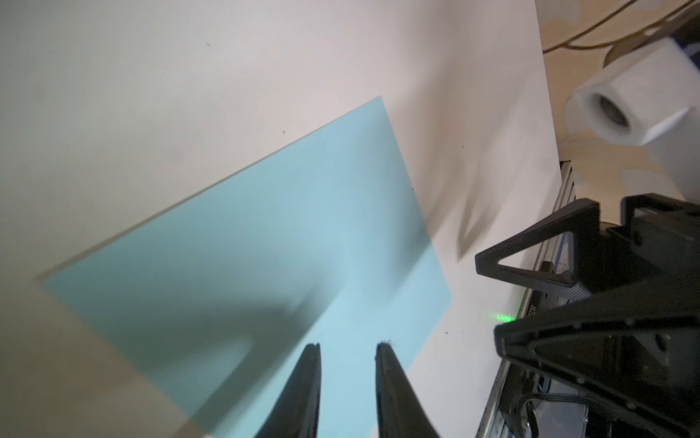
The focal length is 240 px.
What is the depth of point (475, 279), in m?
0.213
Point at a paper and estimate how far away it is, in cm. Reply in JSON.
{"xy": [265, 227], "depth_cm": 9.7}
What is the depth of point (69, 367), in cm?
6.7
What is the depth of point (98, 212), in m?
0.068
